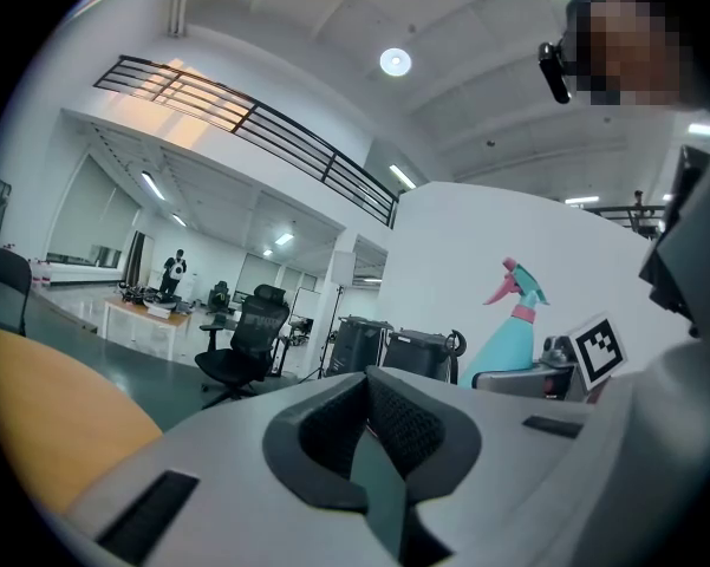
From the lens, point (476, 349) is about 1.65 metres away.
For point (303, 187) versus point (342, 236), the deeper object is point (342, 236).
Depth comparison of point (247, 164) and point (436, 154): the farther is point (436, 154).
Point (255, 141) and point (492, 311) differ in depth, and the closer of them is point (492, 311).
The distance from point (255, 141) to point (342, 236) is 1.89 metres.
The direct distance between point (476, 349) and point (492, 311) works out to 0.45 metres.
